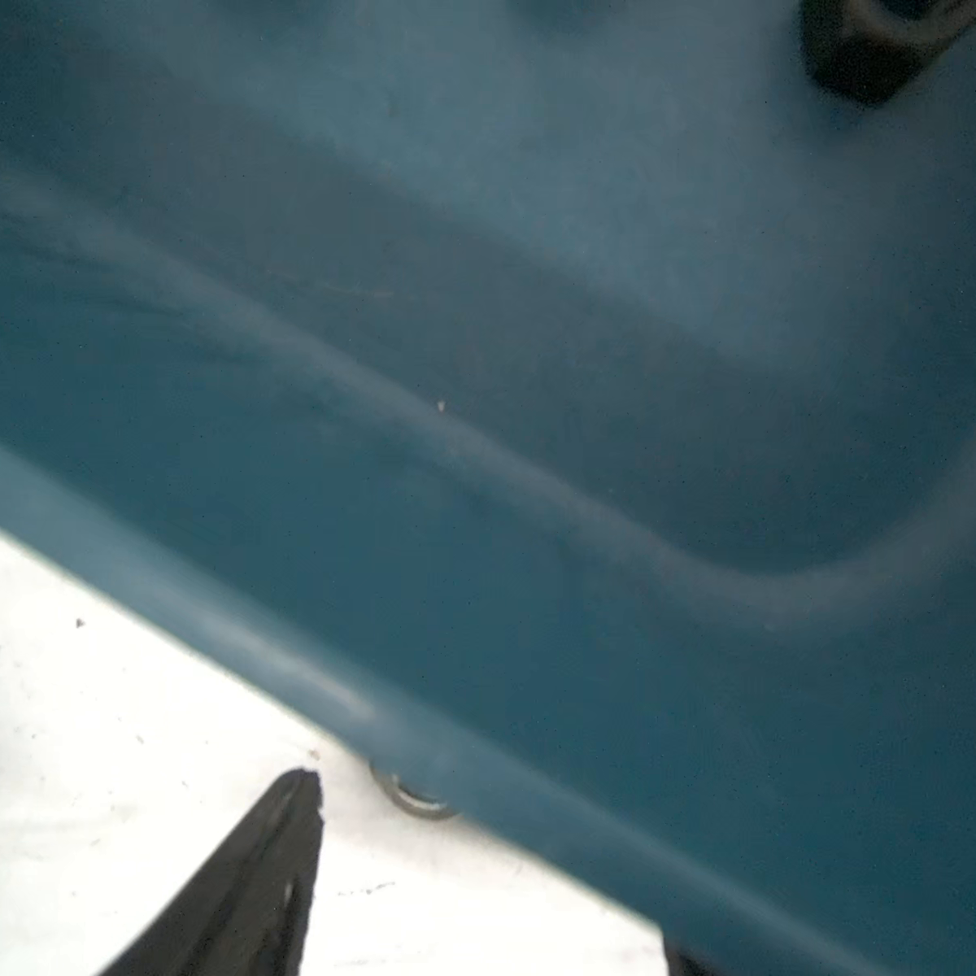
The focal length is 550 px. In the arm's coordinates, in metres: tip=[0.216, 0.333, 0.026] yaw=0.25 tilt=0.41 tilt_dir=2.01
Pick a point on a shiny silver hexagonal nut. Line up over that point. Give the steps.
Shiny silver hexagonal nut: pixel (871, 42)
Where the gripper would land: (493, 764)
Offset right in the image ~ 0.055 m
Offset up in the image ~ 0.112 m
Image right, in the arm's axes = (cos(yaw), sin(yaw)) = (cos(0.25), sin(0.25)) = (0.969, 0.247)
Image up, in the arm's axes = (-sin(yaw), cos(yaw)) = (-0.247, 0.969)
Move = offset right * image right + offset up * image up = 0.055 * (0.969, 0.247) + 0.112 * (-0.247, 0.969) = (0.026, 0.122) m
Target = tip + move = (0.216, 0.333) + (0.026, 0.122) = (0.242, 0.455) m
Length of the move = sqrt(0.026**2 + 0.122**2) = 0.125 m
Lined up before the move (within 0.02 m)? 0.125 >= 0.02, so no
